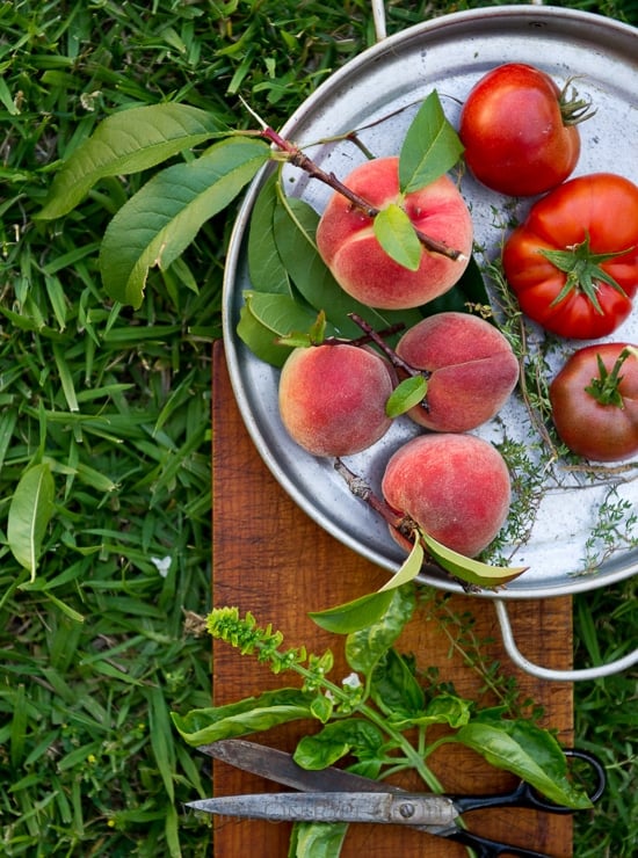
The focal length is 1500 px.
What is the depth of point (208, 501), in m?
0.817
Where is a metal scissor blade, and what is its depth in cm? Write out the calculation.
Location: (336, 808)
Endpoints: (188, 806), (455, 811)
Apparent size = √((455 − 188)² + (811 − 806)²) = 267 px
True size ≈ 13.8 cm
Depth = focal length × true size ÷ apparent size = 1500 × 13.8 ÷ 267 = 77.5 cm
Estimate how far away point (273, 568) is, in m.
0.809
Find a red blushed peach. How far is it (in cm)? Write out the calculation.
Location: (370, 256)
Endpoints: (317, 239), (471, 237)
Apparent size = √((471 − 317)² + (239 − 237)²) = 154 px
True size ≈ 7.4 cm
Depth = focal length × true size ÷ apparent size = 1500 × 7.4 ÷ 154 = 72.1 cm
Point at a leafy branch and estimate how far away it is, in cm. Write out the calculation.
Location: (212, 183)
Endpoints: (45, 204), (459, 152)
Apparent size = √((459 − 45)² + (204 − 152)²) = 417 px
True size ≈ 20.0 cm
Depth = focal length × true size ÷ apparent size = 1500 × 20.0 ÷ 417 = 71.9 cm
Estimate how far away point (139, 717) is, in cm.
83.3
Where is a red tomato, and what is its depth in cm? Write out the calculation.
Location: (521, 130)
Endpoints: (504, 65), (536, 194)
Apparent size = √((536 − 504)² + (194 − 65)²) = 133 px
True size ≈ 6.6 cm
Depth = focal length × true size ÷ apparent size = 1500 × 6.6 ÷ 133 = 74.4 cm
